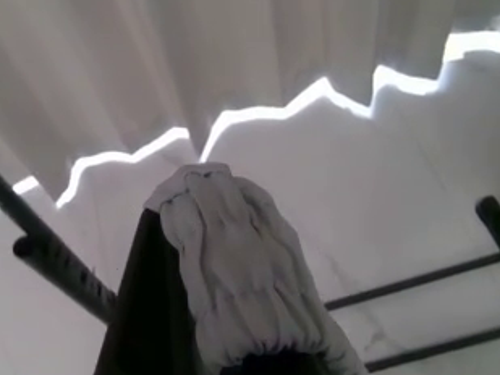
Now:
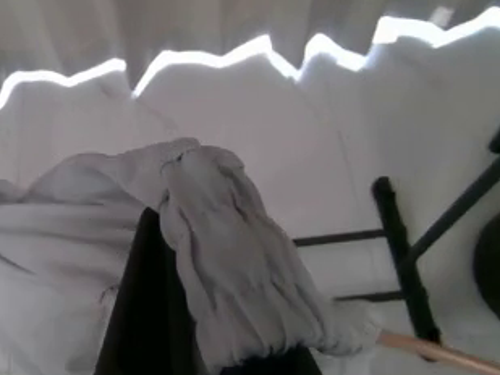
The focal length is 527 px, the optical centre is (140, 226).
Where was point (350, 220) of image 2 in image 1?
[462, 249]
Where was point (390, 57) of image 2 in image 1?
[466, 73]
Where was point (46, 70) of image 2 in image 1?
[109, 151]
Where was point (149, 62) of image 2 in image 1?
[211, 125]
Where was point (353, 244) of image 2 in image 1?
[472, 274]
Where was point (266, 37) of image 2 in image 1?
[324, 80]
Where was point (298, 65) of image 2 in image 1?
[367, 101]
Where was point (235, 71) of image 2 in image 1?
[301, 119]
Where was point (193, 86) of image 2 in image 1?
[262, 142]
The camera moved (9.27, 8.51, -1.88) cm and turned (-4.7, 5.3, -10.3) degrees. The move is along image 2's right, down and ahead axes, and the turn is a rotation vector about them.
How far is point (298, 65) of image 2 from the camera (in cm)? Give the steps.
Match in image 1: (367, 101)
Lens distortion: small
Without the rotation = (367, 101) rotated by (4.7, -5.3, 10.3) degrees = (337, 98)
Shift in x = 337 - 298 = 39 px
Pixels from centre = 337 - 140 = 197 px
Depth = (focal length * move right - pixels from centre * move ahead) / shift = (527 * 9.27 - 197 * (-1.88)) / 39 = (4885.29 - (-370.36)) / 39 = 5255.65 / 39 = 134.8 cm
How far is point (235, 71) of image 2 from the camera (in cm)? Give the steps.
Match in image 1: (301, 119)
Lens distortion: small
Without the rotation = (301, 119) rotated by (4.7, -5.3, 10.3) degrees = (272, 103)
Shift in x = 272 - 235 = 37 px
Pixels from centre = 272 - 140 = 132 px
Depth = (focal length * move right - pixels from centre * move ahead) / shift = (527 * 9.27 - 132 * (-1.88)) / 37 = (4885.29 - (-248.16)) / 37 = 5133.45 / 37 = 138.7 cm
